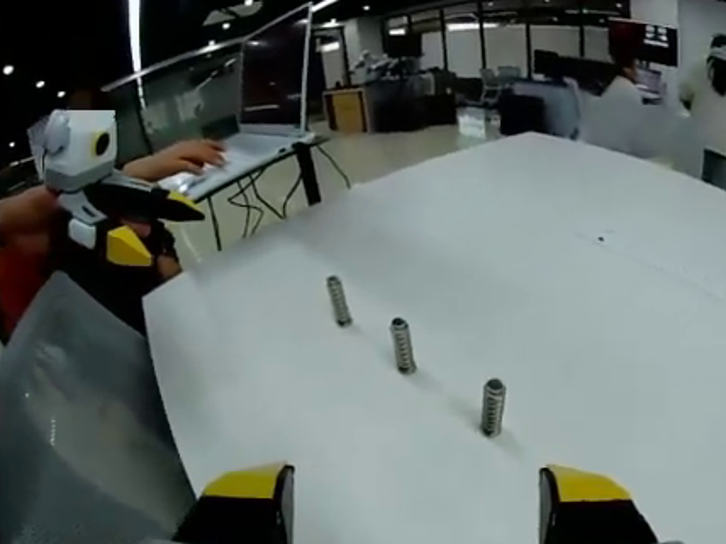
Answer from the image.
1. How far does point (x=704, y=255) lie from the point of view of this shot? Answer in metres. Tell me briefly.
Point (x=704, y=255) is at a depth of 0.371 m.
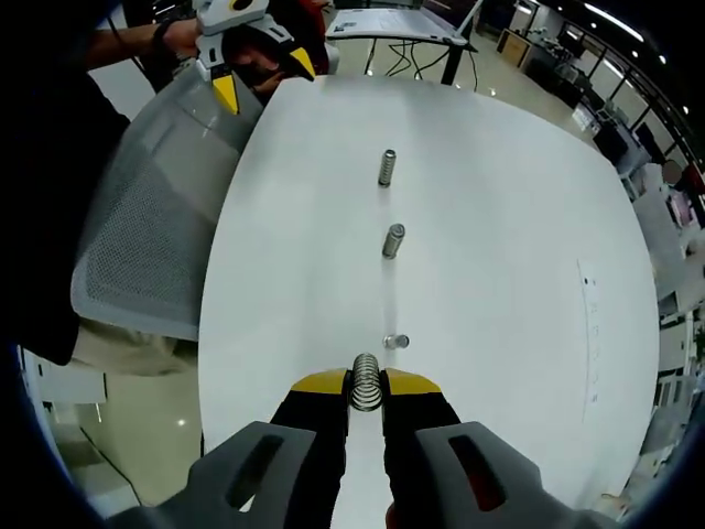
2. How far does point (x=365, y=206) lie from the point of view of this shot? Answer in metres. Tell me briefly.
Point (x=365, y=206) is at a depth of 0.280 m.
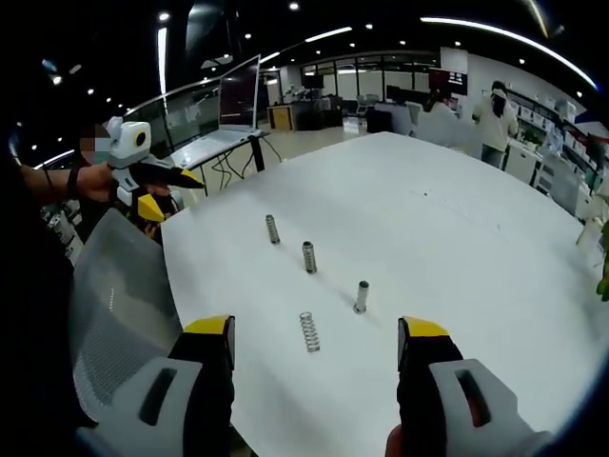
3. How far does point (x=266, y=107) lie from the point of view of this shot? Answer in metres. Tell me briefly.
Point (x=266, y=107) is at a depth of 4.977 m.
